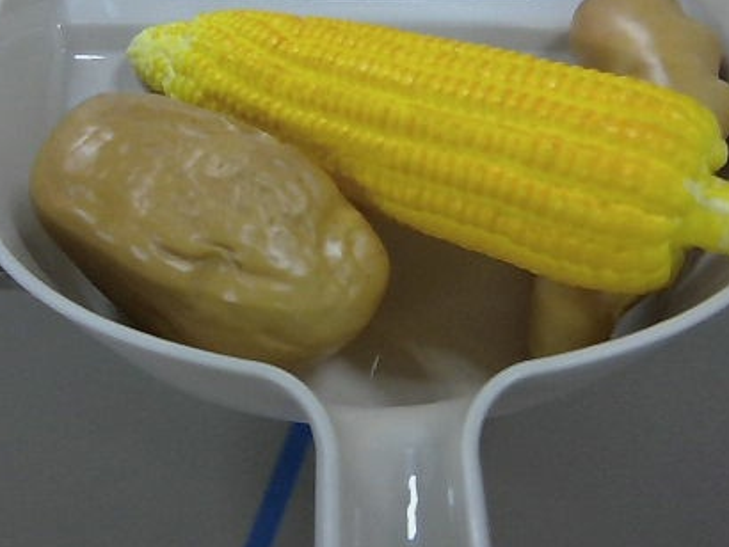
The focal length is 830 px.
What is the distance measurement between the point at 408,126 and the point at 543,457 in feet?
0.657

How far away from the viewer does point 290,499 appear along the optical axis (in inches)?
13.21

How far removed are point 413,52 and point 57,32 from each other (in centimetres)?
11.7

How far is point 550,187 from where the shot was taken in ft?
0.540

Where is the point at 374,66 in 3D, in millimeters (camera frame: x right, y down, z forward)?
(2, -45, 179)

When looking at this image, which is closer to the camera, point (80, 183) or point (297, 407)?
point (297, 407)

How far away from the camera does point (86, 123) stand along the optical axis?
0.181m

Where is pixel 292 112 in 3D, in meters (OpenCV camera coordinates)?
(-0.017, -0.037, 0.188)

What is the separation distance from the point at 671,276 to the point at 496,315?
5.0cm

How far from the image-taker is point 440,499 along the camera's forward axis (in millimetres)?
140

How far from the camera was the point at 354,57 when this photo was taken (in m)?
0.182

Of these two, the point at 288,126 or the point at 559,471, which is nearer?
the point at 288,126

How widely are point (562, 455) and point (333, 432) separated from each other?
21.2 centimetres

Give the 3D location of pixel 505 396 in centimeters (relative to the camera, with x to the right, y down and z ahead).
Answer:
(2.6, 2.2, 15.2)

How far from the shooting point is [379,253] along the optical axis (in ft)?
0.595

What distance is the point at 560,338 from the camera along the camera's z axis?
7.40 inches

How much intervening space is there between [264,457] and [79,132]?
19.7 cm

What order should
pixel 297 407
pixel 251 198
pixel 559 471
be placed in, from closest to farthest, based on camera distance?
pixel 297 407, pixel 251 198, pixel 559 471

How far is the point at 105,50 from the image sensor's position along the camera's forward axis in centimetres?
24.0

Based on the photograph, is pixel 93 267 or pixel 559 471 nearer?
pixel 93 267

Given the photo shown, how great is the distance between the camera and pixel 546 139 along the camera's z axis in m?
0.163

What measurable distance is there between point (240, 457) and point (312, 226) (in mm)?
196

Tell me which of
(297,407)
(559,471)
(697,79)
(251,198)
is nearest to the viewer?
(297,407)
